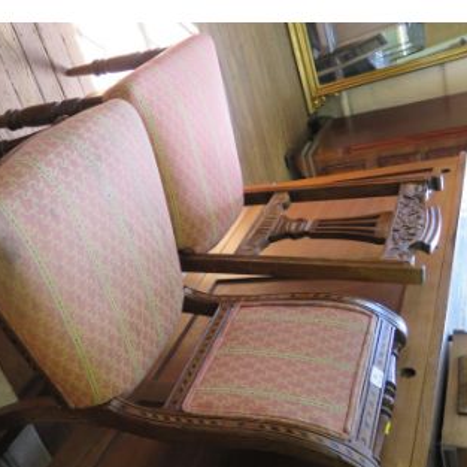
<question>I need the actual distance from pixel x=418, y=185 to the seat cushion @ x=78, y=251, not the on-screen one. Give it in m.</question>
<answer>Approx. 0.83 m</answer>
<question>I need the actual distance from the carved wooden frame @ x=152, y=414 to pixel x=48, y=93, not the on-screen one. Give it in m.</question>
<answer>Approx. 0.87 m</answer>
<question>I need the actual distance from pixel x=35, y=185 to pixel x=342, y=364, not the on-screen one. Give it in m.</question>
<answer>Approx. 0.56 m</answer>
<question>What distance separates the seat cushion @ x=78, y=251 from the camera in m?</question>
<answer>Approx. 1.20 m</answer>
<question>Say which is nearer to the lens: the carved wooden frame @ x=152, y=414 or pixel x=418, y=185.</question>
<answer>The carved wooden frame @ x=152, y=414</answer>
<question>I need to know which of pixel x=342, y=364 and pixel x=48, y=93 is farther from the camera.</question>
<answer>Pixel x=48, y=93</answer>
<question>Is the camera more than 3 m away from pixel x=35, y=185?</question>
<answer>No</answer>
